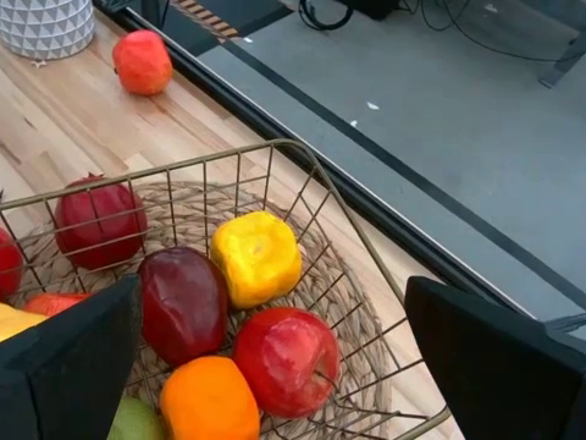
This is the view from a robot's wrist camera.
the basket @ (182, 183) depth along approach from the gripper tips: 33.1 centimetres
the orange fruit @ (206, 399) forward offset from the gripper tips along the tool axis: 10.4 centimetres
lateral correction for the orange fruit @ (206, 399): Left
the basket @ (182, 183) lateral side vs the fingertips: Left
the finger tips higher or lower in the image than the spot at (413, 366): Higher
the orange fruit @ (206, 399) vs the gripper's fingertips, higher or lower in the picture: Lower
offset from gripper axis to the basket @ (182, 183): Left: 7.9 centimetres and down: 5.9 centimetres
